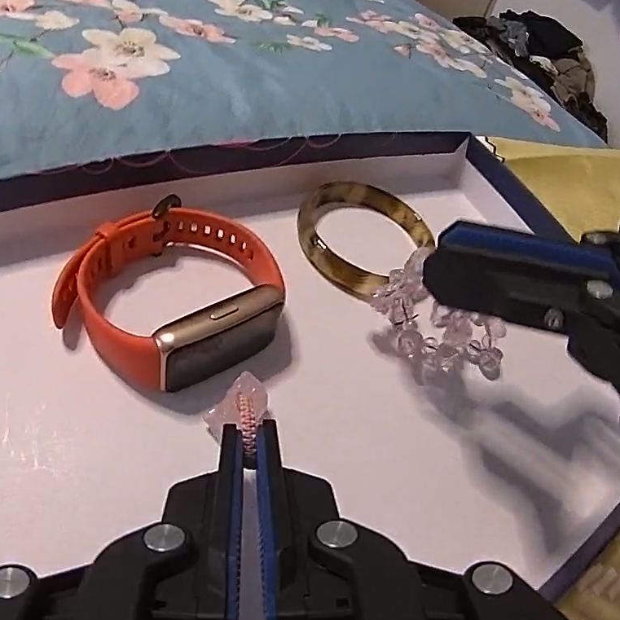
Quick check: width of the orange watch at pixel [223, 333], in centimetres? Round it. 7 cm
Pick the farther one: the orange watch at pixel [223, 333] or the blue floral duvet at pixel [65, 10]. the blue floral duvet
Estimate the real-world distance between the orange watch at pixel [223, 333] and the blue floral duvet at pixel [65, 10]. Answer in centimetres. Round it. 48 cm
